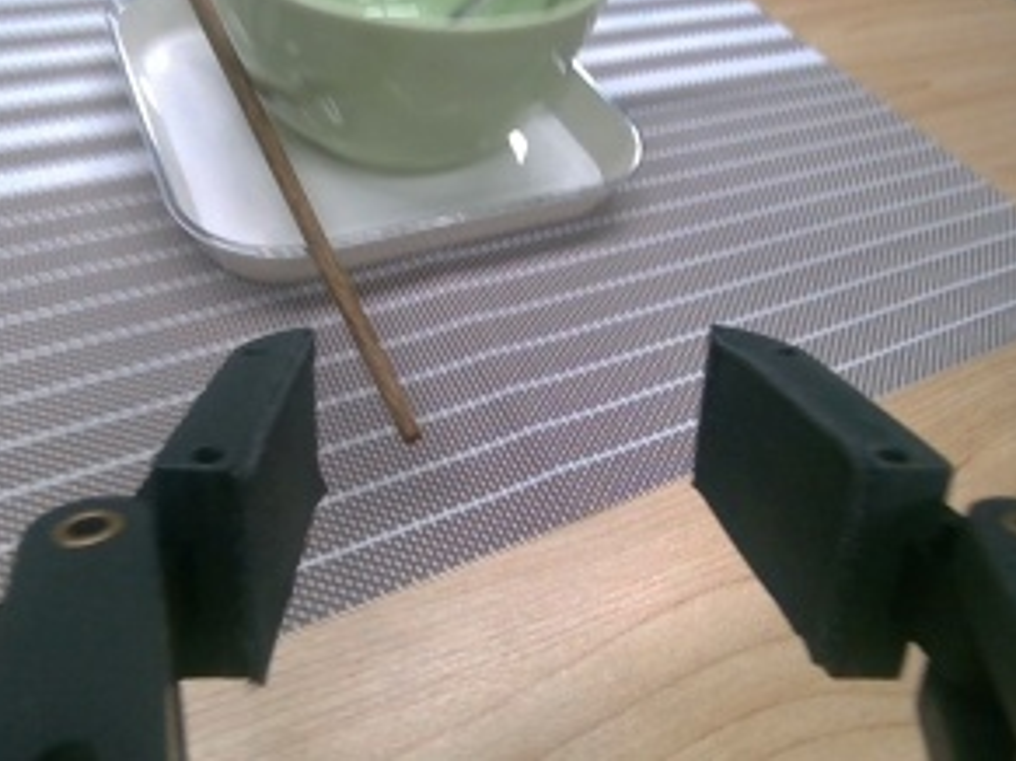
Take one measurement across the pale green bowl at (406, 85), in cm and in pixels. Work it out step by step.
Real span ≈ 9.4 cm
Edge pixels: (239, 47), (577, 47)
Span in the image = 577 - 239 = 338 px
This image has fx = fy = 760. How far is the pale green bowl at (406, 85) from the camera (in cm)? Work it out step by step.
Depth = focal length * real span / span in the image = 760 * 9.4 / 338 = 21.1 cm
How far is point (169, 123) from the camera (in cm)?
24.7
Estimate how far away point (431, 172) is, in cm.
24.4
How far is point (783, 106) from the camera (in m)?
0.310
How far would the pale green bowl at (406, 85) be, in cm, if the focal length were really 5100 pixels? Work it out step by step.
Depth = focal length * real span / span in the image = 5100 * 9.4 / 338 = 141.8 cm
